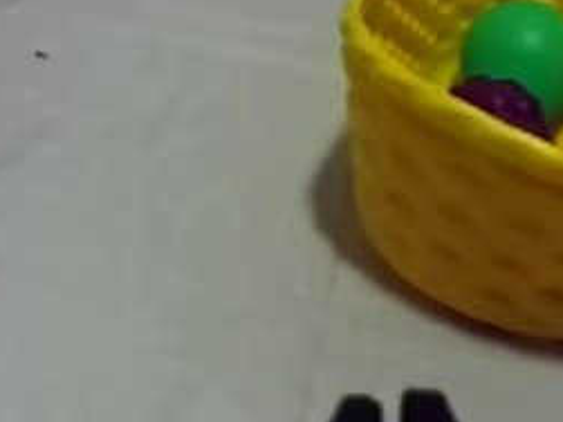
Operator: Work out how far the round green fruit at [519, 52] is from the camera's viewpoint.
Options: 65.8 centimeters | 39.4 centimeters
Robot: 39.4 centimeters
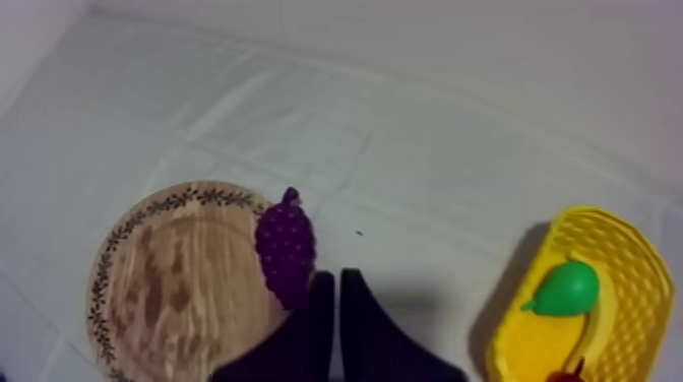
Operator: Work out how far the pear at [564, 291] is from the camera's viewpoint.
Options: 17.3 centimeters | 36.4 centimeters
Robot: 36.4 centimeters
